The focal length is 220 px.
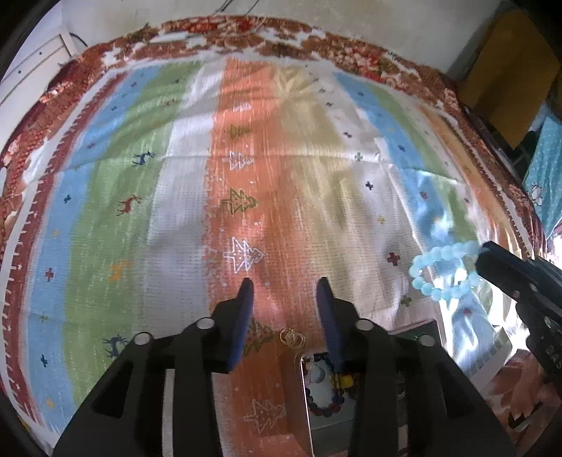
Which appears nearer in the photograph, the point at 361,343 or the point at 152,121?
the point at 361,343

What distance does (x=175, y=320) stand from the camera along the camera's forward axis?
173mm

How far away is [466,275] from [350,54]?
2.777 ft

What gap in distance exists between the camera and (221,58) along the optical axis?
432 millimetres

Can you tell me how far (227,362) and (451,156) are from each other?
0.71 meters

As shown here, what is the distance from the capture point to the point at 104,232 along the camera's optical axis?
19.2 cm

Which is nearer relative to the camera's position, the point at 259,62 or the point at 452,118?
the point at 259,62

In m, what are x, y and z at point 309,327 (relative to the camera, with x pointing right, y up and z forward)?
(0.025, -0.097, 0.204)

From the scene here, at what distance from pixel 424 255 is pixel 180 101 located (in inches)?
19.81

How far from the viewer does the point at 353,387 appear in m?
0.17

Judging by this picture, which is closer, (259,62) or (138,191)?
(138,191)

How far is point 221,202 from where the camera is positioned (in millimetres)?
247

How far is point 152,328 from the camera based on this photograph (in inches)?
6.41

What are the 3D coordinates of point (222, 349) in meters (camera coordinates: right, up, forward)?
(-0.023, -0.042, 0.068)

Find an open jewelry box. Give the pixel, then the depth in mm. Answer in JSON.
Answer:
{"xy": [305, 394], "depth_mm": 115}

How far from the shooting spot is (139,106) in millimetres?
299

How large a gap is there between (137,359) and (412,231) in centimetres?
34.3

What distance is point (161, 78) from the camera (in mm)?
353
